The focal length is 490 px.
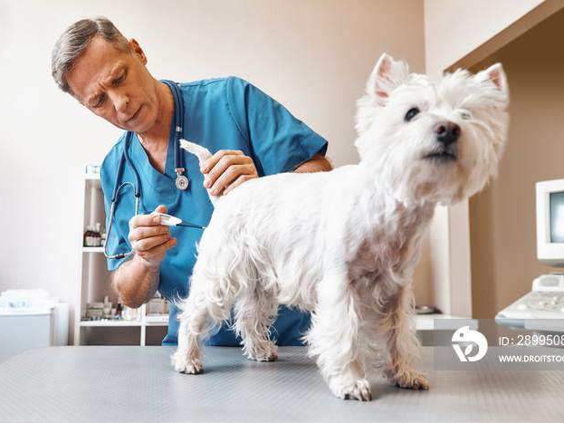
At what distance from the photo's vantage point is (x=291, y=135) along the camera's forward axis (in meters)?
1.47

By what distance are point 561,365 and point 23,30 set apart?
4275mm

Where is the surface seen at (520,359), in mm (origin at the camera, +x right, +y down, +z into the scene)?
(617, 382, 1258)

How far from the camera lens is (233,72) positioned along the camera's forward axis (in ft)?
13.0

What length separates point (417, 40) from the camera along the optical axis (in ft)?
13.2

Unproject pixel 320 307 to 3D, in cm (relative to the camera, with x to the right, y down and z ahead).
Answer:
(7, 18, 90)

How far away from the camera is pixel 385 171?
2.42 feet

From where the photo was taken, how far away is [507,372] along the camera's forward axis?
42.8 inches

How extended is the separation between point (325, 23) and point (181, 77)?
1269 mm

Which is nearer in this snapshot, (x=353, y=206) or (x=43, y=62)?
(x=353, y=206)

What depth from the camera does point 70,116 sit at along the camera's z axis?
12.8 ft

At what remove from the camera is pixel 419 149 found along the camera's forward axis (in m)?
0.69

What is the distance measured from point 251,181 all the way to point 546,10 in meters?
2.21

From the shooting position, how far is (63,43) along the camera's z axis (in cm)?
134

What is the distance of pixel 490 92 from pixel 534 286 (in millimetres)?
1340

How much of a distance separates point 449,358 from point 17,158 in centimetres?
372

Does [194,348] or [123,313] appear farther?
[123,313]

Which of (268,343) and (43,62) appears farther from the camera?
(43,62)

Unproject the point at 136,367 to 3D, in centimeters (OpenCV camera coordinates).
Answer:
(-34, 36, 114)

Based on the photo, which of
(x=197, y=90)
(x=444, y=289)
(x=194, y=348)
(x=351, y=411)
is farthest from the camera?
(x=444, y=289)

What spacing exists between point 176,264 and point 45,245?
9.27ft

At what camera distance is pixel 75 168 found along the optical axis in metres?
3.88

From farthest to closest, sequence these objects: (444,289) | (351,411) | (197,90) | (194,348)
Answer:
(444,289) → (197,90) → (194,348) → (351,411)
